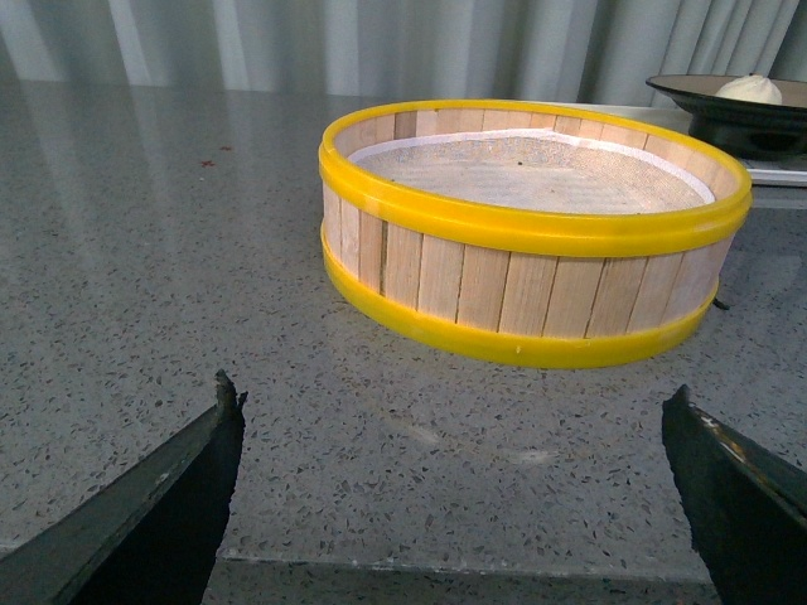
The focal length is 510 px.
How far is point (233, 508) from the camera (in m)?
0.150
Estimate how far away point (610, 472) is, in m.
0.167
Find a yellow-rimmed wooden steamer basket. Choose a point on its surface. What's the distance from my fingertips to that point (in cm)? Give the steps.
Where the fingertips would meet: pixel (447, 416), depth ≈ 10.2 cm
Yellow-rimmed wooden steamer basket: pixel (502, 284), depth ≈ 19.5 cm
Ahead = object depth − fingertip depth = 19.5 − 10.2 = 9.3 cm
Right of the fingertips ≈ 3.0 cm
Down from the fingertips ≈ -3.1 cm
Distance = √(ahead² + right² + down²) = √(9.3² + 3.0² + (-3.1)²) = 10.3 cm
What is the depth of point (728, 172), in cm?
25.8
